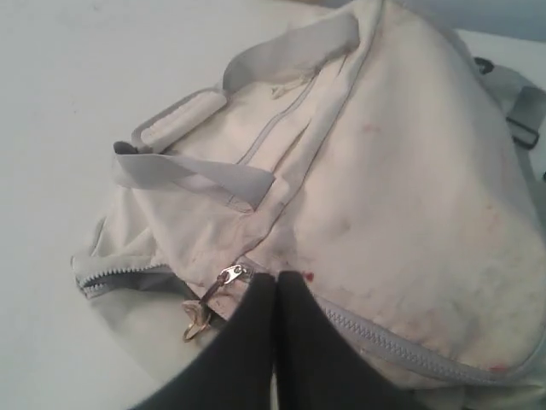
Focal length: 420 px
> Because of the zipper at <401, 346>, which side of the frame is the safe lane, right or left?
Left
> On a centred gripper, which side is a bumper pad against the bag at <409, 196> least needed, left or right?
Left
> From the camera's view, to which side is the gripper displaced from the zipper at <401, 346>, right or left?
Left
